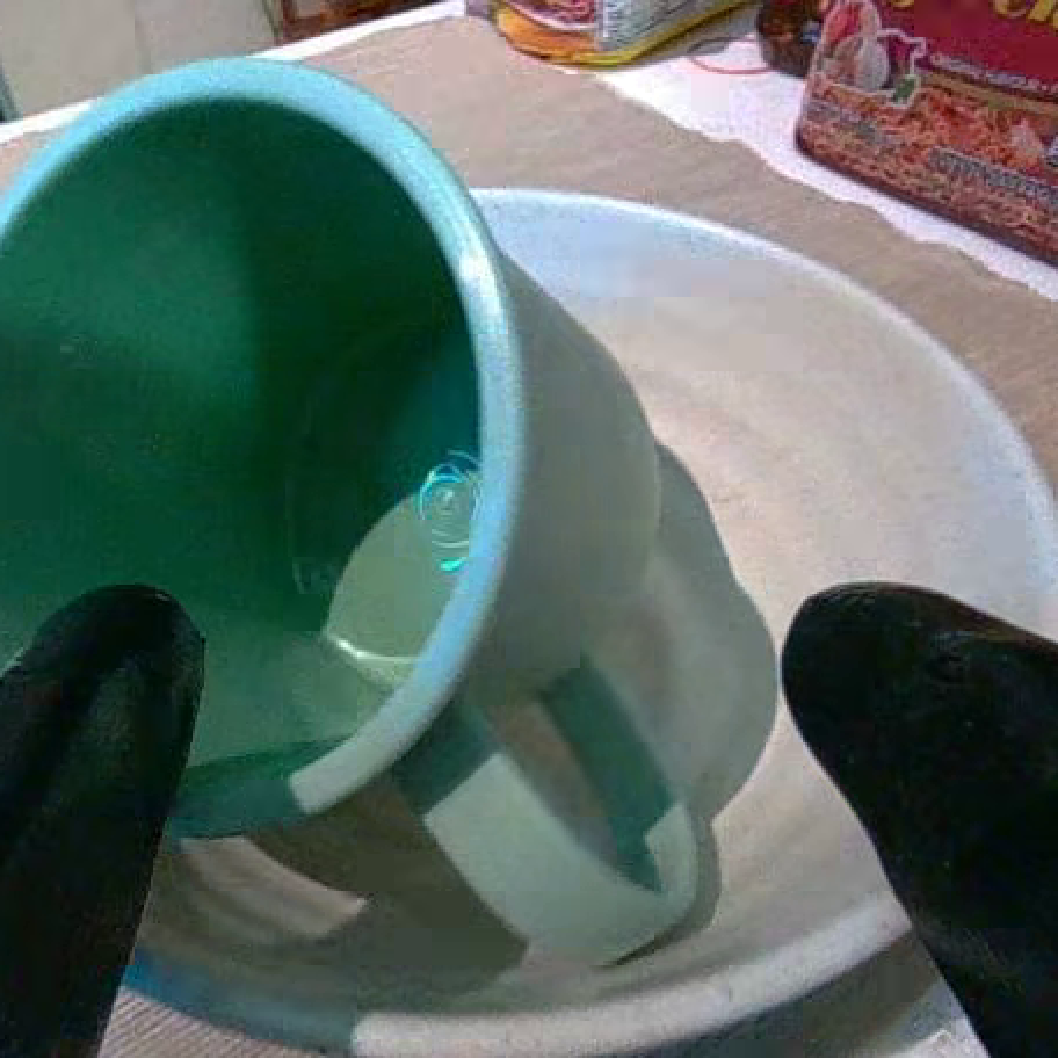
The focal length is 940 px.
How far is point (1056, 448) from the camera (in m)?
0.212
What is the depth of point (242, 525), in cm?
16.0
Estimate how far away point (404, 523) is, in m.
0.164
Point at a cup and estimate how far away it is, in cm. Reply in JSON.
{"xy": [249, 372], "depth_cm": 15.7}
